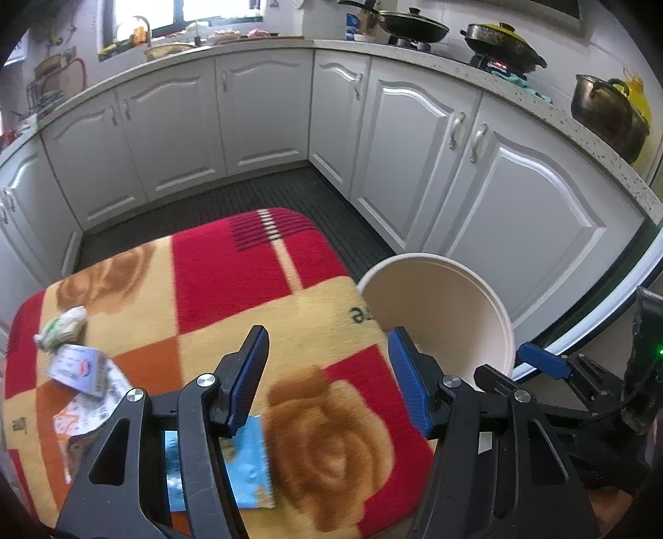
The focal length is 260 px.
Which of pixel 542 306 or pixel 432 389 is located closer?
pixel 432 389

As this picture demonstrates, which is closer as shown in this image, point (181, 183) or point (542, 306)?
point (542, 306)

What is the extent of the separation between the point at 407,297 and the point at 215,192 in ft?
3.781

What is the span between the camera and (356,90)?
2.513 feet

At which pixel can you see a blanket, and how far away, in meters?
[232, 298], 0.246 meters

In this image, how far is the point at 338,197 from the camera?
4.038ft

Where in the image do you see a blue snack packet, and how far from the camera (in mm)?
[248,464], 138 mm

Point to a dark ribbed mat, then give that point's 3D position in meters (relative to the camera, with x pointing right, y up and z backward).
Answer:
(265, 194), at (-0.314, 0.387, -1.220)

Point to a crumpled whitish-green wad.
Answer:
[62,327]

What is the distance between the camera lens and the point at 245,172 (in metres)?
1.251

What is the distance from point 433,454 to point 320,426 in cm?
10.2

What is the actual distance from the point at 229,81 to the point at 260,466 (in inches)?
49.80

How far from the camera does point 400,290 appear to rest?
44.1 centimetres

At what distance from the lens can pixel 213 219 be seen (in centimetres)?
108.7

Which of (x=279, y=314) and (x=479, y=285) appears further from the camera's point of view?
(x=479, y=285)

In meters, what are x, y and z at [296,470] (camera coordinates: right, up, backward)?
(-0.025, -0.153, -0.152)

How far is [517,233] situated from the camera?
18.37 inches

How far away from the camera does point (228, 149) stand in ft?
3.641

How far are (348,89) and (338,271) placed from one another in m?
0.886

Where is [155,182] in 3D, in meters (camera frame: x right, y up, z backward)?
(-0.868, 0.447, -1.014)

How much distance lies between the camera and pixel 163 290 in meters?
0.243
